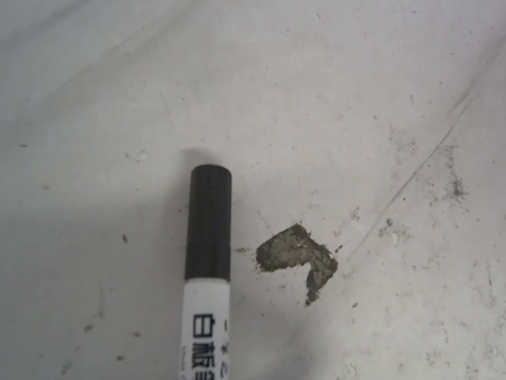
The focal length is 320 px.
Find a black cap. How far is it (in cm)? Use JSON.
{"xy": [208, 249], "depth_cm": 9.6}
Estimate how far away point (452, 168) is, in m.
0.152
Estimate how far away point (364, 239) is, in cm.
13.0
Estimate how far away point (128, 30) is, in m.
0.111
